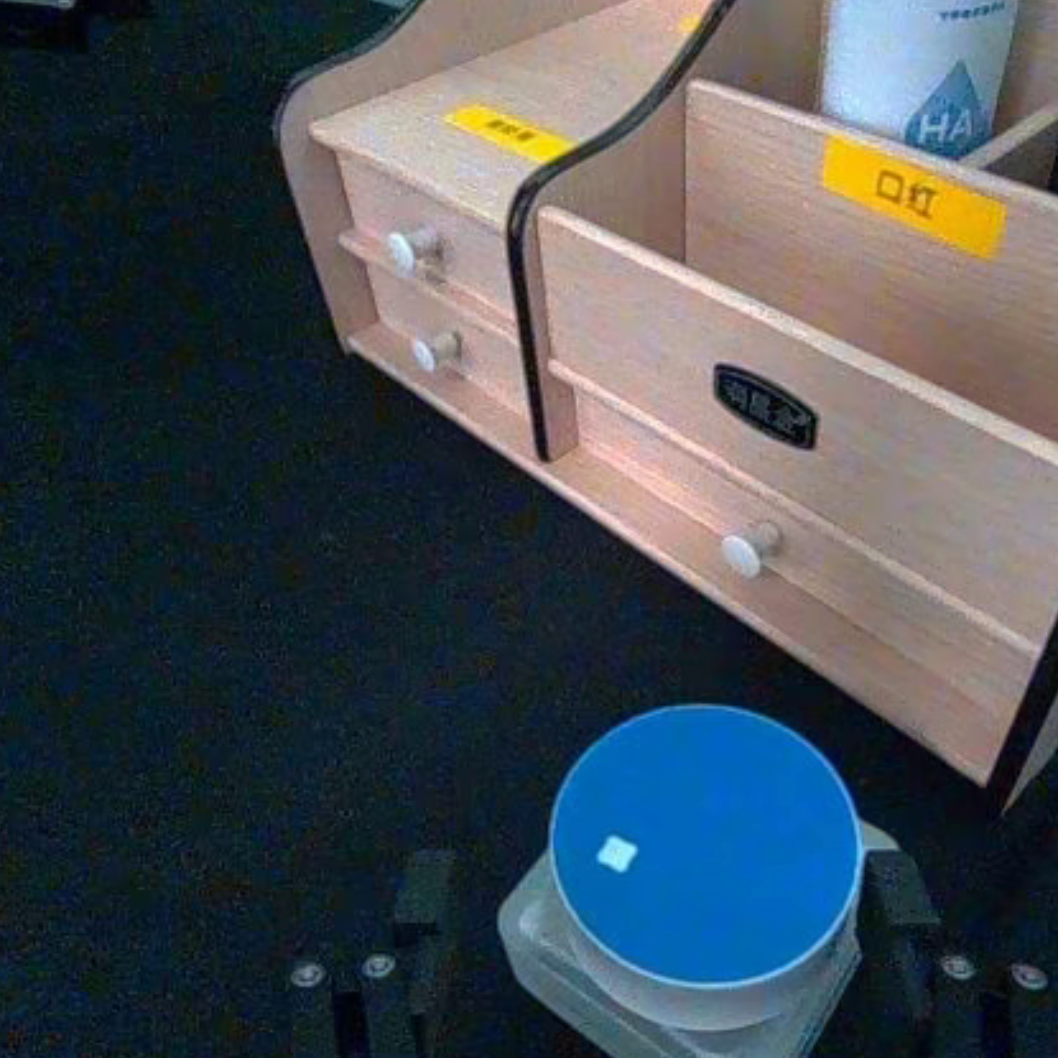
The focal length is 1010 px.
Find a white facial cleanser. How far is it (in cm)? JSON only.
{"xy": [926, 29], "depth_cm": 23.0}
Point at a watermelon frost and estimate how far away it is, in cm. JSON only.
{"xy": [702, 883], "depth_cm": 16.3}
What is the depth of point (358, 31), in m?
0.618
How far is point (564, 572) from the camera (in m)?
0.296
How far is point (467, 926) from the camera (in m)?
0.225
